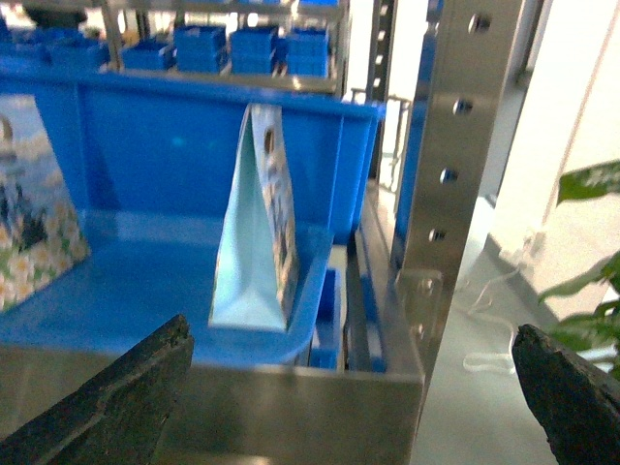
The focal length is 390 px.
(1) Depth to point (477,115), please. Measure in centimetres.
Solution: ~27.9 centimetres
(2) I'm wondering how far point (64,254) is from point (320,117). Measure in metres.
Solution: ~0.285 metres
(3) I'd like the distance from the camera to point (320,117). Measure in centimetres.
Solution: ~41.4 centimetres
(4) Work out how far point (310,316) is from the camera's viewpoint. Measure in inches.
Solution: ~11.4 inches
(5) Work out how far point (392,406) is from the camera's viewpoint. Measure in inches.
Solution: ~8.8 inches
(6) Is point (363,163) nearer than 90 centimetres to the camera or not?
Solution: yes
